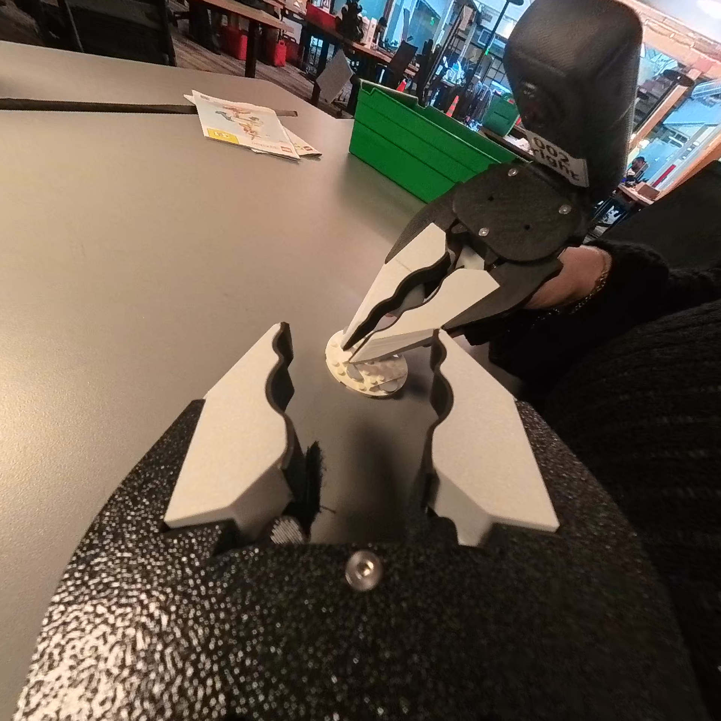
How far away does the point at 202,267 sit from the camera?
23.1 cm

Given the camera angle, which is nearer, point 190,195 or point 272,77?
point 190,195

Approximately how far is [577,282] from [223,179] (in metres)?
0.359

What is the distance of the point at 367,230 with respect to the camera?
37.9 cm

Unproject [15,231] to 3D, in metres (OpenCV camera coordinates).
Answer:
(-0.218, -0.081, 0.191)

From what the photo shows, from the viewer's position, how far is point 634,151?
479.2 cm

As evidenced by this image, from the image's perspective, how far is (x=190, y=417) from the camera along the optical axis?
84mm

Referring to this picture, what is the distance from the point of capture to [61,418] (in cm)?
13.6

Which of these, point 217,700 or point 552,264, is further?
point 552,264

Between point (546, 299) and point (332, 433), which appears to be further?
point (546, 299)

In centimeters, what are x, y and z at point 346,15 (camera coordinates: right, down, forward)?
(-15.2, -381.7, 334.8)

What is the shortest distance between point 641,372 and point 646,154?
23.434 ft

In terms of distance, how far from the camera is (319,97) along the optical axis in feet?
13.136

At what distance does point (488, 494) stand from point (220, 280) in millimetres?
230

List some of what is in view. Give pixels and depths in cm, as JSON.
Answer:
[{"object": "white round lego plate", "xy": [374, 380], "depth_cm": 21.2}, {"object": "grey table", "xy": [156, 273], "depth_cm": 21.1}, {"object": "green plastic bin", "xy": [409, 140], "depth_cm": 49.2}, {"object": "black sleeve", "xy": [629, 288], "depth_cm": 23.1}]

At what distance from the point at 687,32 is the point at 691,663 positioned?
7.474 m

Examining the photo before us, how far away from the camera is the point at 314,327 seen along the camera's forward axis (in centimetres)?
23.2

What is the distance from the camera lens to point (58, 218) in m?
0.212
